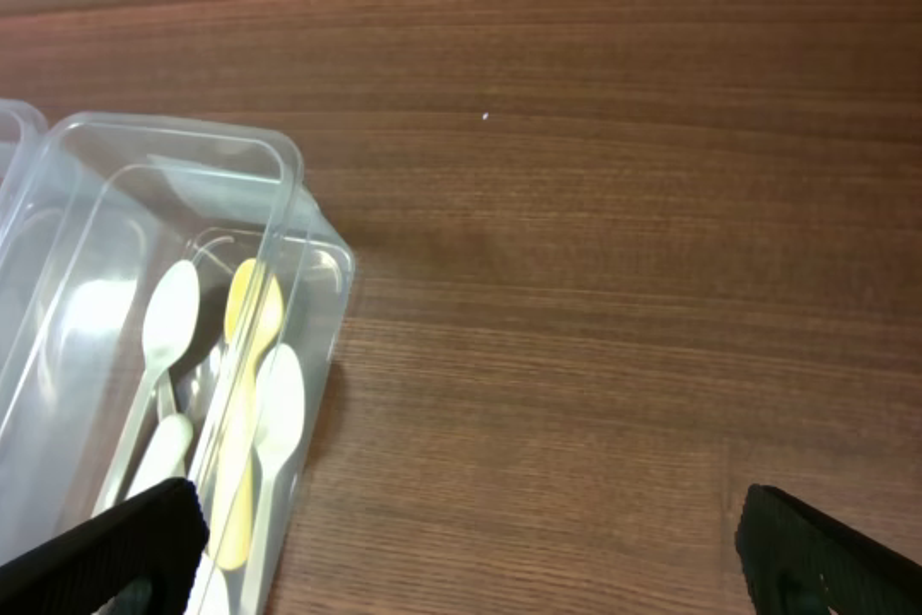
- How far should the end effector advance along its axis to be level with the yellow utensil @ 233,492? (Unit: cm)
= 14.1
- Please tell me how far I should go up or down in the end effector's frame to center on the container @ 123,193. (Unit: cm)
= up: 0.4
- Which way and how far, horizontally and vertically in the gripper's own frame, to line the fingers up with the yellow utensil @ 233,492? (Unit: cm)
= left: 12.0, then down: 13.1
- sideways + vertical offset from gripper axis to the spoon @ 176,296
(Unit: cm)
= left: 16.2, then down: 5.0
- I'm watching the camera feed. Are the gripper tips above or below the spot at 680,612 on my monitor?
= Above
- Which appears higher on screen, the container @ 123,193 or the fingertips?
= The container @ 123,193
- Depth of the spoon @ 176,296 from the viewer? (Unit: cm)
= 30.3
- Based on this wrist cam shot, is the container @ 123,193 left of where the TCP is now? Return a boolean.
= True
